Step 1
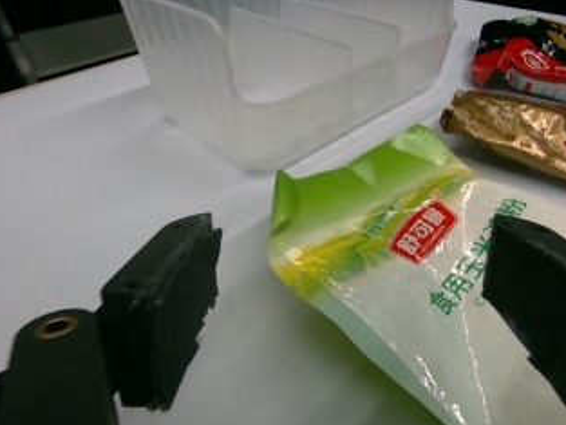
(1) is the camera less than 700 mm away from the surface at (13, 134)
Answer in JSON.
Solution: {"estimate": true}
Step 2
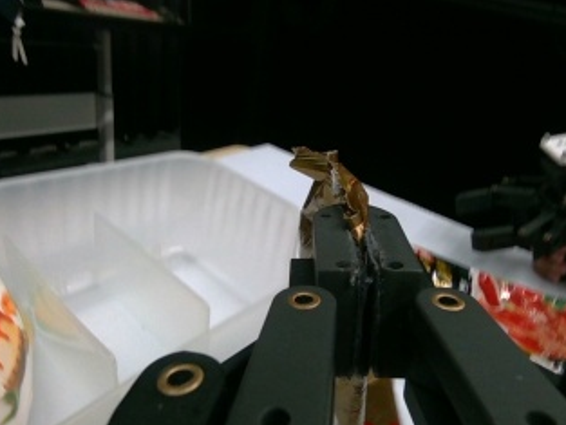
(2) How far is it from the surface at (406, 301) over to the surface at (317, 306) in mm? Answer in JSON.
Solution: {"estimate_mm": 21}
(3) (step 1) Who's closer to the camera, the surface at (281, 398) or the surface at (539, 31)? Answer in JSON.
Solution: {"estimate": "surface at (281, 398)"}
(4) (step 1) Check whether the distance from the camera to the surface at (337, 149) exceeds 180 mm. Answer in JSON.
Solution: {"estimate": true}
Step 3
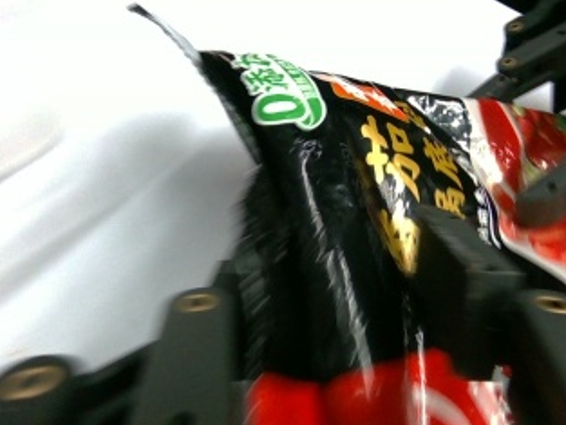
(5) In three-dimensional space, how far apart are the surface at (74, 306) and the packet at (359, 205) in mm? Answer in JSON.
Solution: {"estimate_mm": 77}
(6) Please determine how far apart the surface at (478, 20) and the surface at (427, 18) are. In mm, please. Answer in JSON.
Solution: {"estimate_mm": 59}
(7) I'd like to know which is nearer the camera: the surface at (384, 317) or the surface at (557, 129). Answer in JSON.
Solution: {"estimate": "surface at (384, 317)"}
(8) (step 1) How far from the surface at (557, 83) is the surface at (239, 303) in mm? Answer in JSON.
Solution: {"estimate_mm": 315}
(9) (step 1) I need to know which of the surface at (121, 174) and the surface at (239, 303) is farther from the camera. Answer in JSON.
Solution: {"estimate": "surface at (121, 174)"}
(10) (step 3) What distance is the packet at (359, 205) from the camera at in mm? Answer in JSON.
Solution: {"estimate_mm": 89}
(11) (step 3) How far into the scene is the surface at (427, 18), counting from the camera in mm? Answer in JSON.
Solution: {"estimate_mm": 271}
